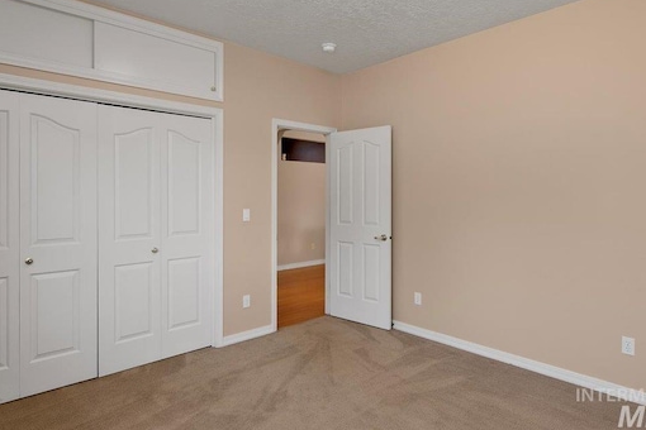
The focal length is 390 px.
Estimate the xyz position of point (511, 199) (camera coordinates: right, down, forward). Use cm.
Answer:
(151, -13, 310)

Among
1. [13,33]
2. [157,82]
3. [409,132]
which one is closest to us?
[13,33]

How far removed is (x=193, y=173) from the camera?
3335mm

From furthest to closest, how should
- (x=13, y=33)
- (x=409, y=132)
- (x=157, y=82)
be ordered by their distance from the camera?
(x=409, y=132) → (x=157, y=82) → (x=13, y=33)

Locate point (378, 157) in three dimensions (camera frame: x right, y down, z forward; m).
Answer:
(0.56, -0.59, 3.93)

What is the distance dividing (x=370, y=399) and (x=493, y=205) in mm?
1801

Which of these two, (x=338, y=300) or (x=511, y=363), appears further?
(x=338, y=300)

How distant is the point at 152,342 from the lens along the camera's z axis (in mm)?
3184

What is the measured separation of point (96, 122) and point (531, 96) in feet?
10.8

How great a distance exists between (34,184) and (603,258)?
12.8 ft

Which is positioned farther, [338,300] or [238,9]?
[338,300]

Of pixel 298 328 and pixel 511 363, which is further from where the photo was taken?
pixel 298 328

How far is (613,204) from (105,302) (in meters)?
3.67

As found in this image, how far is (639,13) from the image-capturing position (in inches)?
95.9

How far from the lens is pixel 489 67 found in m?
3.17

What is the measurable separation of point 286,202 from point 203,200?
3.55 m

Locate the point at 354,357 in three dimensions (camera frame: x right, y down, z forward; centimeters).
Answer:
(26, 117, 327)

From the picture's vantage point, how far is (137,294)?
310 centimetres

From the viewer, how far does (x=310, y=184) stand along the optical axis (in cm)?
729

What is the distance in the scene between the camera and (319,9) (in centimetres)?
278

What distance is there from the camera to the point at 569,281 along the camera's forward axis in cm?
282

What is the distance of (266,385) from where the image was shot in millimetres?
2809

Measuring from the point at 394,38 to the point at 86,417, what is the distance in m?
3.58
